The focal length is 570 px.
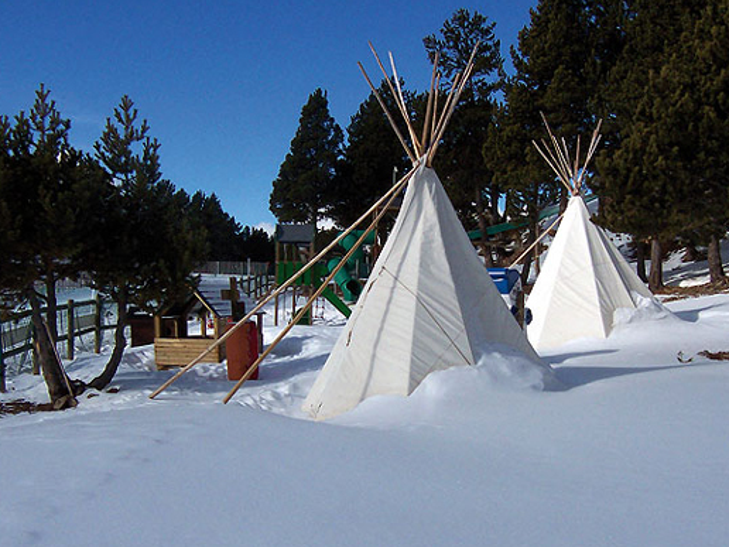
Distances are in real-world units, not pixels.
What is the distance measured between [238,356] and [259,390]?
45.2 inches

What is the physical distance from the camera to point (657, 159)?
279 inches

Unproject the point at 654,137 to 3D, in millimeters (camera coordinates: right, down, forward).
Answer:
(3639, -1700, 7144)

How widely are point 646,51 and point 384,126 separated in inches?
534

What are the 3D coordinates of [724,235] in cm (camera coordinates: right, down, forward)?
(504, -54, 800)

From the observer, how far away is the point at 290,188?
1201 inches

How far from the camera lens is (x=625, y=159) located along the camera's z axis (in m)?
7.40

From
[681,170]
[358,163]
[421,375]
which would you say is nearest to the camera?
[421,375]

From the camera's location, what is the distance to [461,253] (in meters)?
5.97

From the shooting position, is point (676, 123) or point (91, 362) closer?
point (676, 123)

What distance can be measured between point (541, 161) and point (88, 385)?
14.6 meters

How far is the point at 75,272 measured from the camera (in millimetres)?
7379

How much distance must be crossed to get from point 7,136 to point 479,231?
689 inches

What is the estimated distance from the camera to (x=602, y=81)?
17.3m

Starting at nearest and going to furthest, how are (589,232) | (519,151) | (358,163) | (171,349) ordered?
1. (171,349)
2. (589,232)
3. (519,151)
4. (358,163)

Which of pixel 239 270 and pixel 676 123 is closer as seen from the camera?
pixel 676 123

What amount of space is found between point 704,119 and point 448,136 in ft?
50.7

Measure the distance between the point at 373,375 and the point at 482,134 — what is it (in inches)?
720

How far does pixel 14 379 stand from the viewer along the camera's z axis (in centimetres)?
847

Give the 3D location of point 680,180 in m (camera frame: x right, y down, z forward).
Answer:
(3.92, -1.16, 7.07)

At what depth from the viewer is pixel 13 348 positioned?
8.68m

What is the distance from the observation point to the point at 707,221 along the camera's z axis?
750cm
